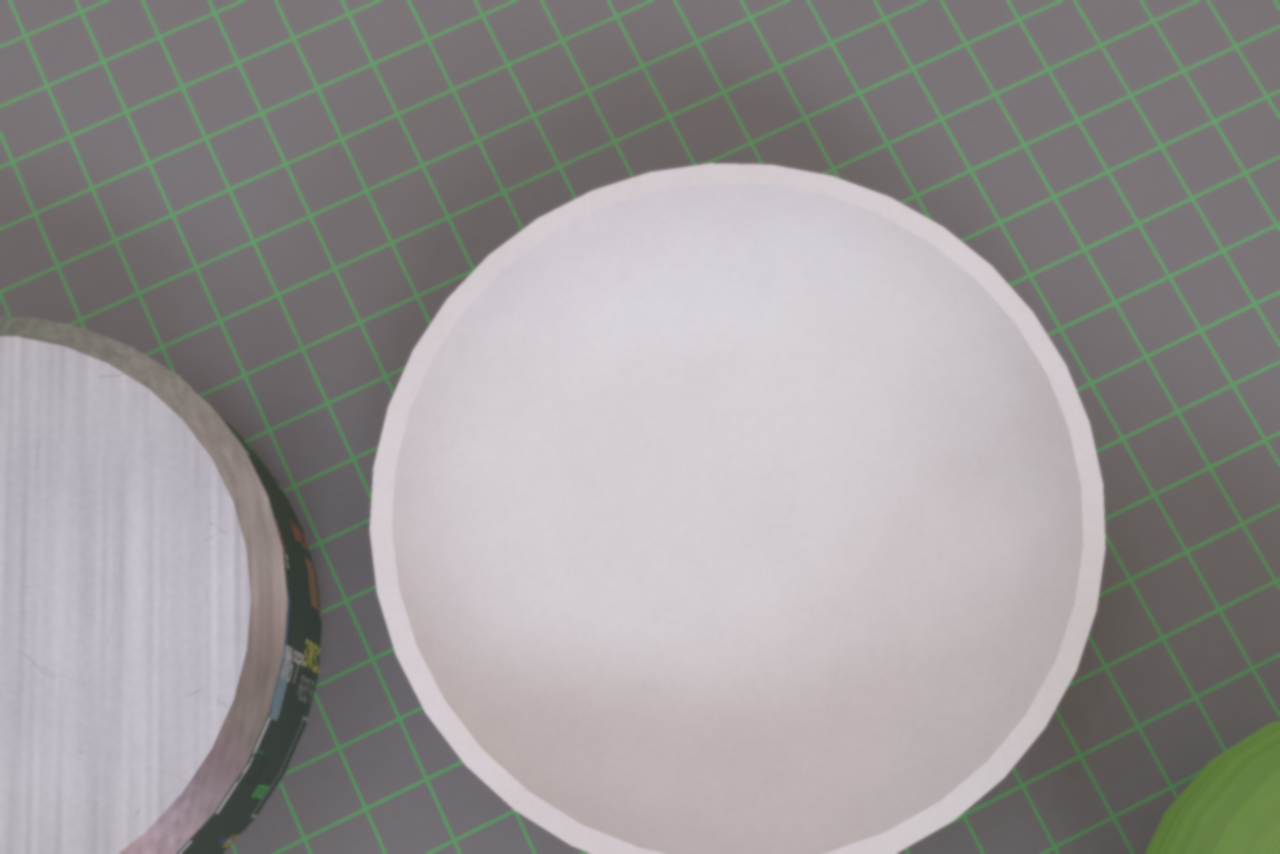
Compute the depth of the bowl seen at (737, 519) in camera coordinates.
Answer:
10.6 in or so.
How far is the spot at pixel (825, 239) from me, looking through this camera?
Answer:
It's 10.4 in away.
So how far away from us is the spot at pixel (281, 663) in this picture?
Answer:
About 9.4 in.
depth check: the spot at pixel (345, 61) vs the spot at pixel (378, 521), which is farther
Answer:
The farther one is the spot at pixel (345, 61).
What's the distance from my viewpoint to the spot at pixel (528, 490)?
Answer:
10.6 in or so.
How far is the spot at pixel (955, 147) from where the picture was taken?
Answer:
11.3 in or so.
